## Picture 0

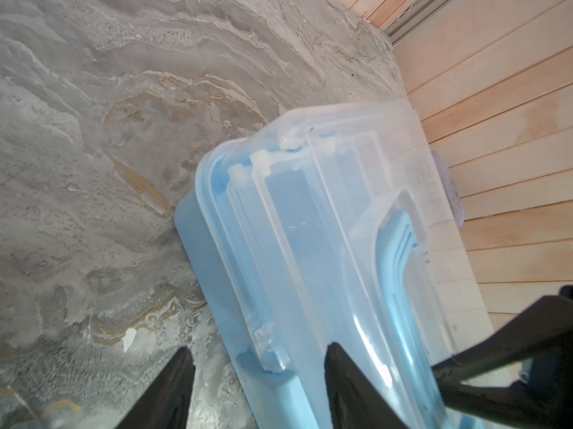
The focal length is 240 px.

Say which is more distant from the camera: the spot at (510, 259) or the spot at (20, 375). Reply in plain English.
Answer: The spot at (510, 259) sits farther back.
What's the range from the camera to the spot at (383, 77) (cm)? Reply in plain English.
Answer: It's 51.4 centimeters away.
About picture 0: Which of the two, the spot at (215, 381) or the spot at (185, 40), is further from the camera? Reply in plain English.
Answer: I think the spot at (185, 40).
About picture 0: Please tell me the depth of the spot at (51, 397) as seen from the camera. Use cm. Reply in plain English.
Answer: Approximately 11.0 centimeters.
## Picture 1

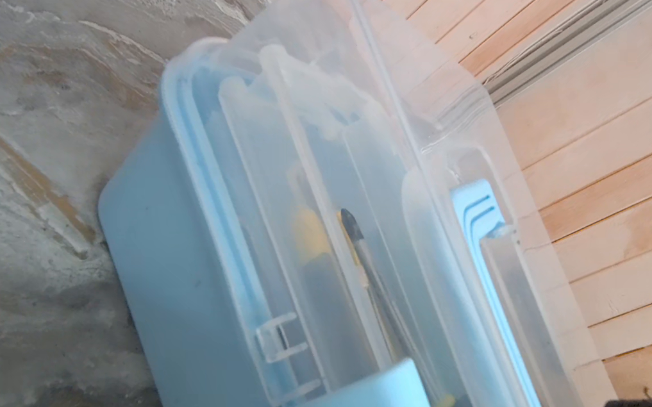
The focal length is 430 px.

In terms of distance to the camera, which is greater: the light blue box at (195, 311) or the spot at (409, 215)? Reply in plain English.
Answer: the light blue box at (195, 311)
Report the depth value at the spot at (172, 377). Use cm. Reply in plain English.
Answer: It's 15.6 centimeters away.
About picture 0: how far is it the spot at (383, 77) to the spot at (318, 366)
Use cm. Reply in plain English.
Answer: I'd say 54.2 centimeters.
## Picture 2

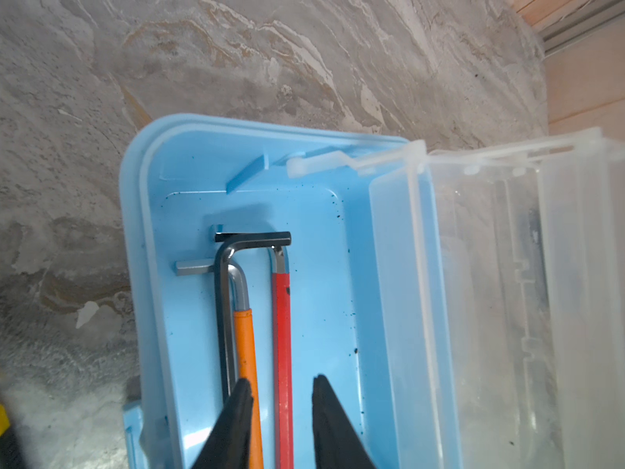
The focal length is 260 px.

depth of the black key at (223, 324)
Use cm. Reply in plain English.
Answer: It's roughly 14.8 centimeters from the lens.
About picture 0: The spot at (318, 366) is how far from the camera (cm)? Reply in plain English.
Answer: 11.6 centimeters.
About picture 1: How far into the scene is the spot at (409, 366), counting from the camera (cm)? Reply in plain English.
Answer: 9.2 centimeters, roughly.
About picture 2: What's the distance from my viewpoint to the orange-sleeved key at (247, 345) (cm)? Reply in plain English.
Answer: Its depth is about 15.6 centimeters.
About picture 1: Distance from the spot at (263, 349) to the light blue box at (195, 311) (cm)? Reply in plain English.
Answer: About 3.8 centimeters, straight-line.
